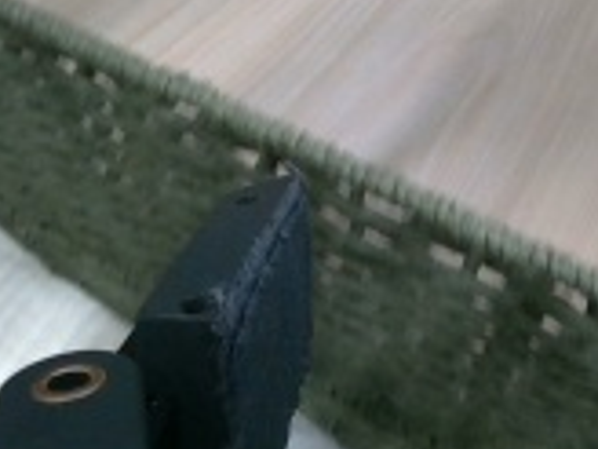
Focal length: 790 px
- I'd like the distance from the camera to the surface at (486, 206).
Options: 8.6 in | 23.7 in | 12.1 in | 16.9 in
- 12.1 in
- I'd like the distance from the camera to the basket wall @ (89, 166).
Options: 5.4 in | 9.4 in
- 9.4 in
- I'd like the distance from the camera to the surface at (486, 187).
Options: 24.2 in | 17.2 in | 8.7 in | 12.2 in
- 12.2 in
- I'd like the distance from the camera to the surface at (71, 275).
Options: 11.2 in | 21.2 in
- 11.2 in
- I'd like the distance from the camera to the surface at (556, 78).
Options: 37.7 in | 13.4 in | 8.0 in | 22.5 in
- 13.4 in
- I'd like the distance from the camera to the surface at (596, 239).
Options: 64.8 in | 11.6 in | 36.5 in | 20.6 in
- 11.6 in
